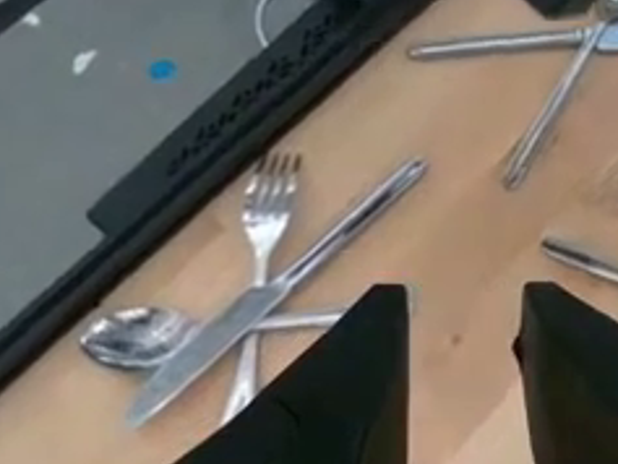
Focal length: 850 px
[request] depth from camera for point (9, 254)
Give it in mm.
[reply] About 1596 mm.
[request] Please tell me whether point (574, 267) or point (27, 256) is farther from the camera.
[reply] Point (27, 256).
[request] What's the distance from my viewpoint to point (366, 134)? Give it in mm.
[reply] About 528 mm.
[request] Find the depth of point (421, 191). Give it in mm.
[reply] About 506 mm.
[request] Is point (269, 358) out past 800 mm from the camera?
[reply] Nope.
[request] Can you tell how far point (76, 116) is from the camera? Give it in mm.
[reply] About 1701 mm.
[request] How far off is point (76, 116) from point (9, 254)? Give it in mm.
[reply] About 302 mm.
